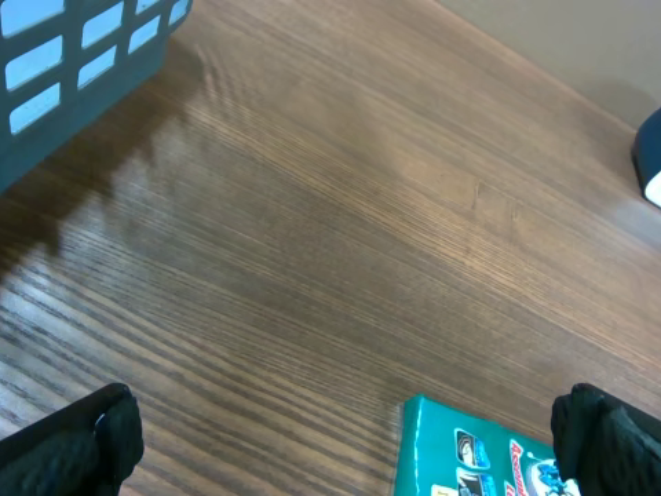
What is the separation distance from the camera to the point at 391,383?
0.229m

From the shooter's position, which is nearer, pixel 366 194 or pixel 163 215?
pixel 163 215

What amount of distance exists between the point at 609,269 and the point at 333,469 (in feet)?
0.972

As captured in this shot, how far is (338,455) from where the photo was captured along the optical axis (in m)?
0.199

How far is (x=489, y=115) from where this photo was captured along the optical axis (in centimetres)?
42.3

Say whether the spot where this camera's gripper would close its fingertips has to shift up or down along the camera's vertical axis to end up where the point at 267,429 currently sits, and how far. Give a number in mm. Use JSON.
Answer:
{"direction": "down", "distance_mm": 44}

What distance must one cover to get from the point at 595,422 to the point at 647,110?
0.617 m

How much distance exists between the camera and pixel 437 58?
1.456ft

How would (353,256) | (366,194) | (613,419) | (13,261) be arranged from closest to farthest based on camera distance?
(613,419) → (13,261) → (353,256) → (366,194)

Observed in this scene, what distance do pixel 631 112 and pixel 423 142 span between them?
0.379m

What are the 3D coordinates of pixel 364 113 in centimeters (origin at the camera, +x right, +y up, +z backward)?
(2.6, 10.4, -34.5)

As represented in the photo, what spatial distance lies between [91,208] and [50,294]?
0.047 m

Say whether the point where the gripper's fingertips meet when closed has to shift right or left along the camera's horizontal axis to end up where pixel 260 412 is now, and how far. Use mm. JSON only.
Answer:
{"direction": "left", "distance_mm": 34}

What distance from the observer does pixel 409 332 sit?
0.250m

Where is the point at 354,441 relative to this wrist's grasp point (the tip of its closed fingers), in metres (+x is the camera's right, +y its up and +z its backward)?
(0.007, -0.055, -0.110)

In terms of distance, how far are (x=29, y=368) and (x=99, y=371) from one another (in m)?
0.024

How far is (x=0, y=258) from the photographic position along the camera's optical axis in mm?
193

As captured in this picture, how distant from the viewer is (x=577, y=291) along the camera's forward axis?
328 mm

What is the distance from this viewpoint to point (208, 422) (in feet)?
0.616

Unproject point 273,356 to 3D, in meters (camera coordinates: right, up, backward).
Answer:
(-0.027, -0.051, -0.213)

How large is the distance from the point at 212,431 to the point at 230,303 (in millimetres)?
59

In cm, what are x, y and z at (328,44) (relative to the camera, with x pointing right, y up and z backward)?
(-0.1, 17.1, -37.7)

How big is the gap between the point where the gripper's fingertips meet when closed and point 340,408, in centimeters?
12.4

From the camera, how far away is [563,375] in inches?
10.88

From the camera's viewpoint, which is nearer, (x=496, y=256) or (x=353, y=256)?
(x=353, y=256)

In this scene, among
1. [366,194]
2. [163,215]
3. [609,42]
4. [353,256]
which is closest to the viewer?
[163,215]

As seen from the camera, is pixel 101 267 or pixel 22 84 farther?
pixel 101 267
